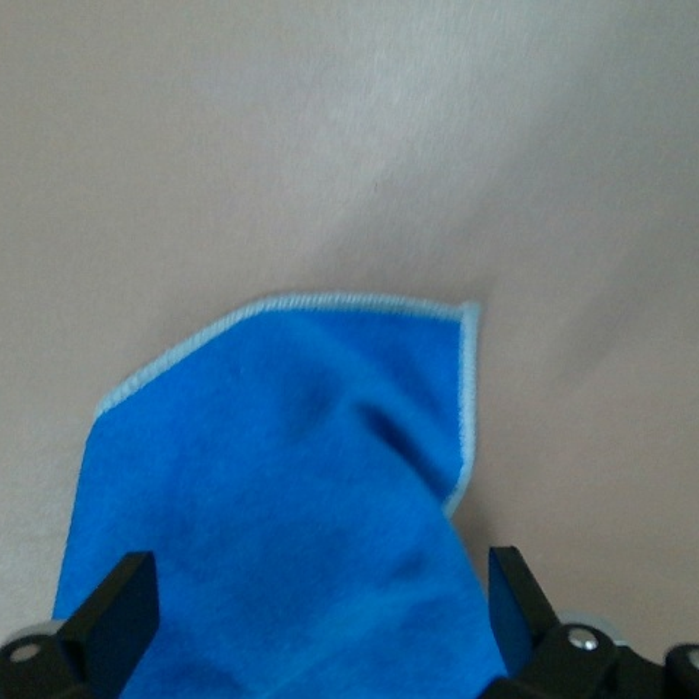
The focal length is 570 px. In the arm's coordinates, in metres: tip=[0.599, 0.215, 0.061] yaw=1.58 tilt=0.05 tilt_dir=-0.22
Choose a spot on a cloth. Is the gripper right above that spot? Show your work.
Cloth: pixel (287, 457)
Spot straight below the gripper: (335, 486)
Offset right in the picture ~ -0.018 m
Offset up in the picture ~ 0.010 m
Picture right, in the arm's axes = (cos(yaw), sin(yaw)) = (cos(1.58), sin(1.58)) = (-0.009, 1.000)
Picture up, in the arm's axes = (-sin(yaw), cos(yaw)) = (-1.000, -0.009)
Move = offset right * picture right + offset up * picture up = -0.018 * (-0.009, 1.000) + 0.010 * (-1.000, -0.009) = (-0.010, -0.018) m
Target = tip + move = (0.599, 0.215) + (-0.010, -0.018) = (0.589, 0.197) m
Distance to move = sqrt((-0.010)**2 + (-0.018)**2) = 0.021 m
Lined up (within 0.02 m)? 0.021 >= 0.02, so no
